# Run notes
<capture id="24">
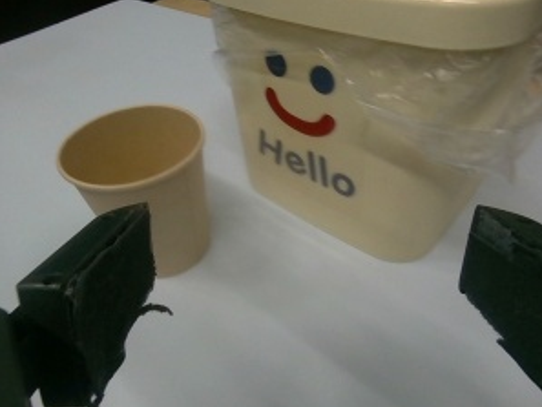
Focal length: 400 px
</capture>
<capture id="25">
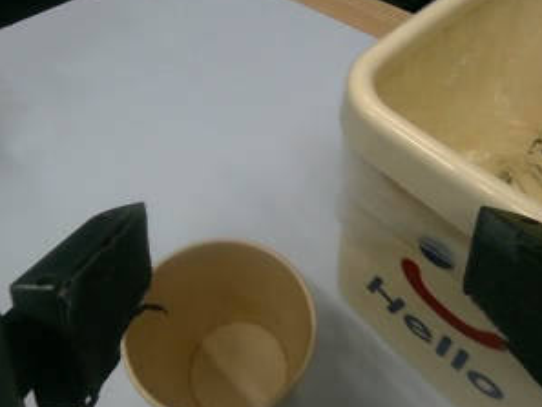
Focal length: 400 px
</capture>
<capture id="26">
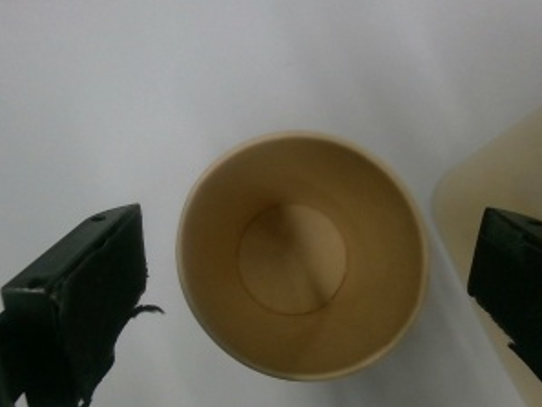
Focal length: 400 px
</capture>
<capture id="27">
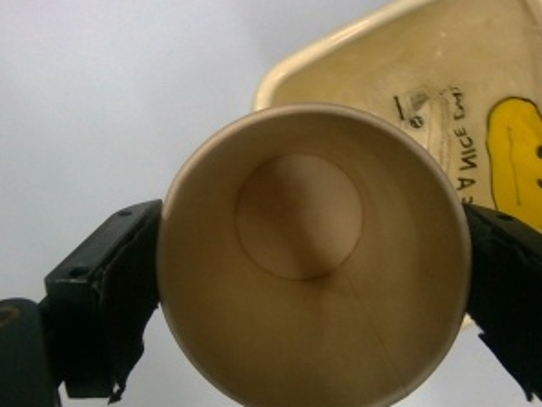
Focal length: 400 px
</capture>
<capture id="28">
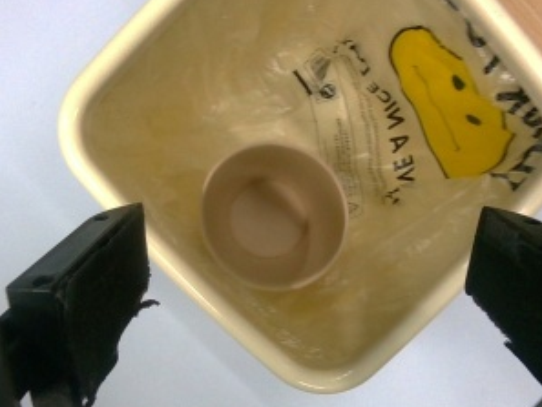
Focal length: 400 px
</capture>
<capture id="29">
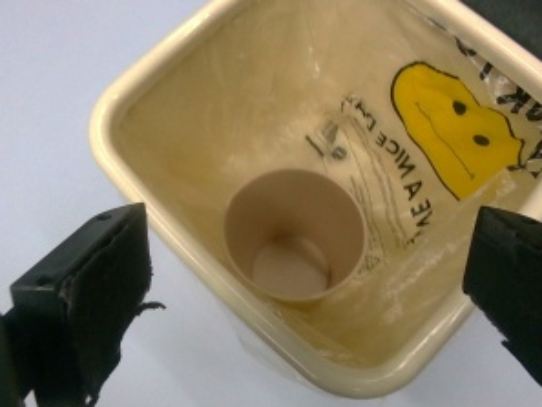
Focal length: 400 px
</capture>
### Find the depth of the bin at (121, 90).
6.2 inches

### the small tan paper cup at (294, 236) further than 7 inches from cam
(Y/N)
Y

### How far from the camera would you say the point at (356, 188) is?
11.4 inches

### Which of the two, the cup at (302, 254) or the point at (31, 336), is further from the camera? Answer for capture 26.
the cup at (302, 254)

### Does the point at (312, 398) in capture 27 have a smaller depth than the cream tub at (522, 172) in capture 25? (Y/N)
Y

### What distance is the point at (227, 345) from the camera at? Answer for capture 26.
4.3 inches

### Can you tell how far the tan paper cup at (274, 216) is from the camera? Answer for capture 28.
11.0 inches

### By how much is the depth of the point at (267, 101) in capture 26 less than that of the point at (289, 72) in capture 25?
6.4 inches

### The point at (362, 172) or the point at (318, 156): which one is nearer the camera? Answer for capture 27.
the point at (362, 172)

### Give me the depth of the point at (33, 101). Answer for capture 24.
16.2 inches

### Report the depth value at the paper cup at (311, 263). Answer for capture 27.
6.6 inches

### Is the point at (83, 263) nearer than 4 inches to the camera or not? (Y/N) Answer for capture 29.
Y

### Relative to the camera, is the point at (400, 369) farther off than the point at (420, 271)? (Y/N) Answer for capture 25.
Y

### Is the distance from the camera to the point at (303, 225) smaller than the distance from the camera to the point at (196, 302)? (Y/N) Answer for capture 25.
N

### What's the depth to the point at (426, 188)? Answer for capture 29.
10.2 inches

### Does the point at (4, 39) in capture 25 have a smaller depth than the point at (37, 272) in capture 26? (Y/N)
N

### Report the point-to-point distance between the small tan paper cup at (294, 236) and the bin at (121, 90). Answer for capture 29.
6.3 inches

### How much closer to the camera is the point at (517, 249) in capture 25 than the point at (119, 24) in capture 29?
10.6 inches

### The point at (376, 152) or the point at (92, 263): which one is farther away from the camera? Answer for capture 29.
the point at (376, 152)

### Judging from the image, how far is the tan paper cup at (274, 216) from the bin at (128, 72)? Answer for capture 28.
6.0 inches

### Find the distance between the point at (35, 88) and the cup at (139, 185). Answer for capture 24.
13.5 inches

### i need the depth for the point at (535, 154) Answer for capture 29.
6.5 inches

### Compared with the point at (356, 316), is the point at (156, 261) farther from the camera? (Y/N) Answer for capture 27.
N

